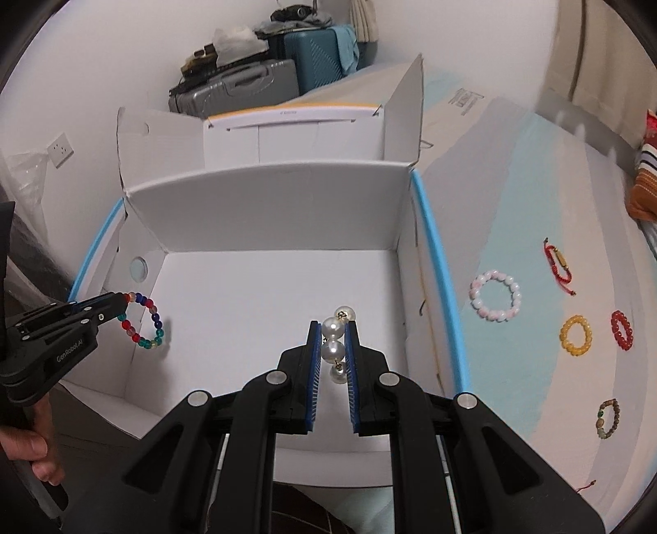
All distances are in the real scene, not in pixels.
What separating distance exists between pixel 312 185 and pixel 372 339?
6.26 inches

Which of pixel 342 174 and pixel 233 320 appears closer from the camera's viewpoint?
pixel 342 174

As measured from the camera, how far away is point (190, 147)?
361mm

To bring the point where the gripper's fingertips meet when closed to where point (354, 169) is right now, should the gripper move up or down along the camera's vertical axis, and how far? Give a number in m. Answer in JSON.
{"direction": "up", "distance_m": 0.124}

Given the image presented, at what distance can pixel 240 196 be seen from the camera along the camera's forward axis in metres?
0.240

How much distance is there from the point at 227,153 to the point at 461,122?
0.642 meters

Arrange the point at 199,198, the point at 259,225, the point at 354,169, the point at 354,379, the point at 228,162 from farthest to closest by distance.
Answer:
1. the point at 228,162
2. the point at 259,225
3. the point at 199,198
4. the point at 354,169
5. the point at 354,379

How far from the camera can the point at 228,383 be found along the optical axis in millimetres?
218

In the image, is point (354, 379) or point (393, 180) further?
point (393, 180)

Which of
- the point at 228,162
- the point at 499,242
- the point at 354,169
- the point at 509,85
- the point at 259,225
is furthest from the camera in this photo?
the point at 509,85

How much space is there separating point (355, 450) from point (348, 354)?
154mm

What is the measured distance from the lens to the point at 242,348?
0.784ft

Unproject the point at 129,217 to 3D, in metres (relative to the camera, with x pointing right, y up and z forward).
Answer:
(-0.256, 0.063, 0.234)

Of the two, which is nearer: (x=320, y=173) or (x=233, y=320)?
(x=320, y=173)

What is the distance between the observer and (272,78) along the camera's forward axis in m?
0.683

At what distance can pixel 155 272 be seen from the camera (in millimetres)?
291

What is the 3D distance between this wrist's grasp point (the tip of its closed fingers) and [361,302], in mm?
137

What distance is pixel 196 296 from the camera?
0.276m

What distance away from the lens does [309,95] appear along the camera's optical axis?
62.7cm

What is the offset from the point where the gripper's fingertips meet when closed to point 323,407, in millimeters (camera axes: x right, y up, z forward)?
(-11, -89, 75)

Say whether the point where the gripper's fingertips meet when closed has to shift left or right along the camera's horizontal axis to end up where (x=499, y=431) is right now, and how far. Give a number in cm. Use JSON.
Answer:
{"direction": "right", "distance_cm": 4.3}

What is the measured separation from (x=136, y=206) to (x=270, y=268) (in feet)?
0.641

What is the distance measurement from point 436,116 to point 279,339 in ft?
2.379

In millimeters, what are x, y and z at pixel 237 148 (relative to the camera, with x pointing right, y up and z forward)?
(-181, 223, 410)

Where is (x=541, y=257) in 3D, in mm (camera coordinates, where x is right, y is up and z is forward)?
(312, 16, 288)

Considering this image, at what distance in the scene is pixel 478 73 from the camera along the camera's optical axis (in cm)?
72.6

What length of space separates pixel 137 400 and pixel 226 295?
0.181 metres
